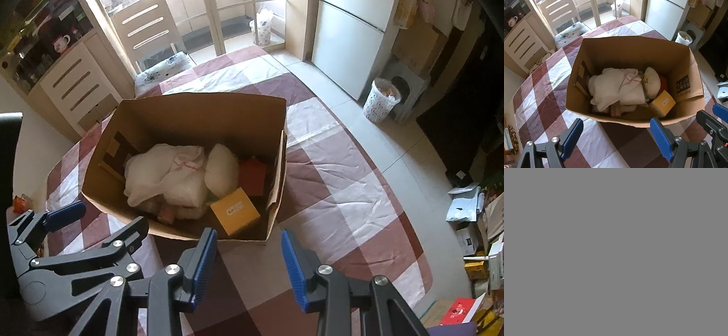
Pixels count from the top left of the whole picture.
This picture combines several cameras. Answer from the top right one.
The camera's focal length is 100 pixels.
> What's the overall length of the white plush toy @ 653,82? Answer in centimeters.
It's 7.3 cm long.
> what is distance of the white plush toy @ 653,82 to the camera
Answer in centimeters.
20.4 cm from the camera.
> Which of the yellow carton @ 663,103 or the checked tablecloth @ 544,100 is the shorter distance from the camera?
The yellow carton is closer.
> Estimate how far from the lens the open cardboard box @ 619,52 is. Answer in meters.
The depth is 0.200 m.
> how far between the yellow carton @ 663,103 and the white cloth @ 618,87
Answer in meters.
Best guess: 0.108 m.
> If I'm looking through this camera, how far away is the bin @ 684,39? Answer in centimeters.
Its depth is about 93.5 cm.
